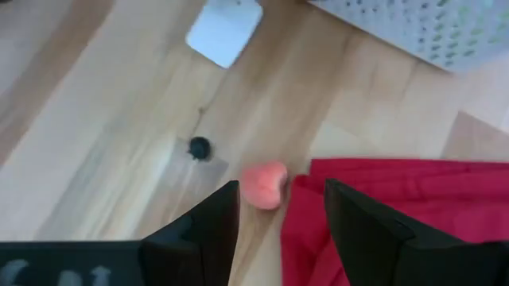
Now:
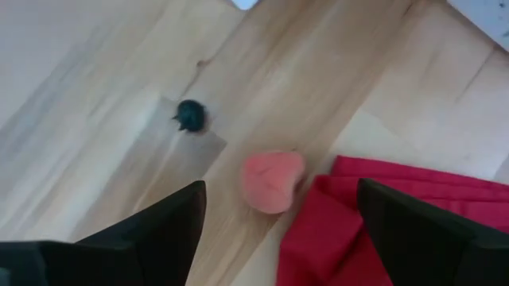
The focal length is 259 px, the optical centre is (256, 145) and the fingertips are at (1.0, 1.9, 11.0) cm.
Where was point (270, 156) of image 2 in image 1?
[260, 167]
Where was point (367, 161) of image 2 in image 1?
[334, 160]
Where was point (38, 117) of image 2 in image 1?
[93, 167]
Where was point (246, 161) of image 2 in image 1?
[244, 174]
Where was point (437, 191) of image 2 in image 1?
[393, 173]
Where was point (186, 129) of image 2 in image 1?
[197, 158]
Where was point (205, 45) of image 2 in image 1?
[203, 96]
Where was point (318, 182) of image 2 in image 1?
[298, 181]
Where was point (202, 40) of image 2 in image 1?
[200, 93]
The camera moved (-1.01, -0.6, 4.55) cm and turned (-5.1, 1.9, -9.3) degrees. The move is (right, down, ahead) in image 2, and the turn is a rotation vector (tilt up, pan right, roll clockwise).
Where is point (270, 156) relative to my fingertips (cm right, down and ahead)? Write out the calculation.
Match in image 1: (260, 167)
Lens distortion: small, but the parallax is too slight for a reliable depth
Depth: about 11.7 cm
Right of the camera = (x - centre x) * depth / focal length = (270 - 256) * 11.7 / 259 = 0.6 cm
Down from the camera = (y - centre y) * depth / focal length = (156 - 145) * 11.7 / 259 = 0.5 cm
Offset = (right, down, depth) - fingertips = (0.6, 0.5, 11.7) - (1.0, 1.9, 11.0) = (-0.4, -1.4, 0.7) cm
Between the fingers? maybe
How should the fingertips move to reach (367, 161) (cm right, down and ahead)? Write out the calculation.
Match in image 1: (334, 160)
Lens distortion: small
With the camera's turn undone = (334, 160) rotated by (5.1, -1.9, 9.3) degrees = (323, 149)
Parallax in x = 323 - 367 = -44 px
Pixels from centre = 323 - 256 = 67 px
Depth = (focal length * move right - pixels from centre * move ahead) / parallax = (259 * (-1.01) - 67 * 4.55) / (-44) = (-261.59 - 304.85) / (-44) = -566.44 / (-44) = 12.9 cm
Right of the camera = (x - centre x) * depth / focal length = (367 - 256) * 12.9 / 259 = 5.5 cm
Down from the camera = (y - centre y) * depth / focal length = (161 - 145) * 12.9 / 259 = 0.8 cm
Offset = (right, down, depth) - fingertips = (5.5, 0.8, 12.9) - (1.0, 1.9, 11.0) = (4.5, -1.1, 1.9) cm
Between the fingers? no
